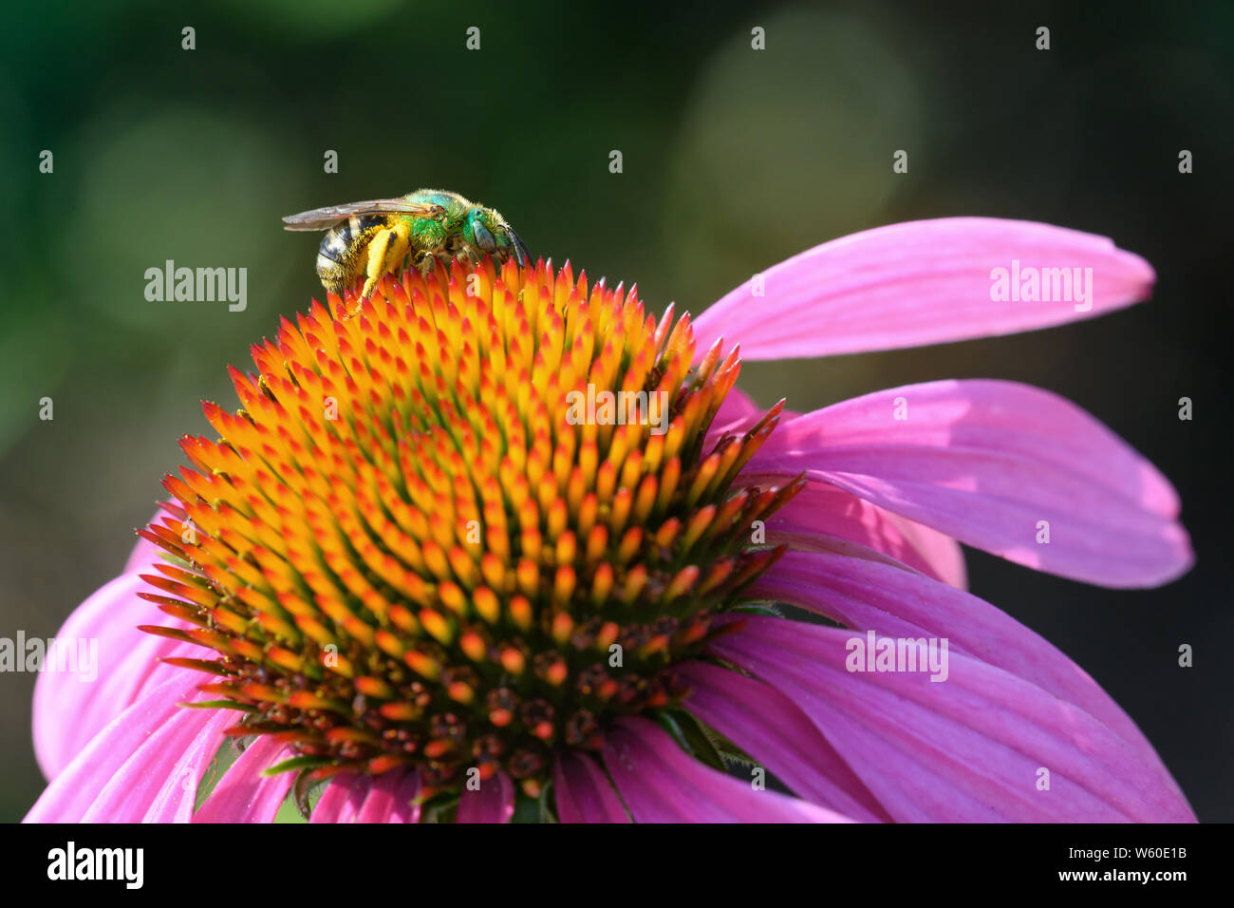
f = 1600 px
### Can you tell whether the spiky orange disc floret seen at <460, 524> is broader than 1 centimeter?
(A) Yes
(B) No
(A)

### Could you figure out which of the coneflower seen at <624, 565> and the bee seen at <403, 236> is farther away?
(A) the bee
(B) the coneflower
(A)

### How far off is the spiky orange disc floret seen at <460, 524> from whoever took this picture?
(A) 24 centimeters
(B) 13 centimeters
(C) 4 centimeters
(D) 7 centimeters
(D)

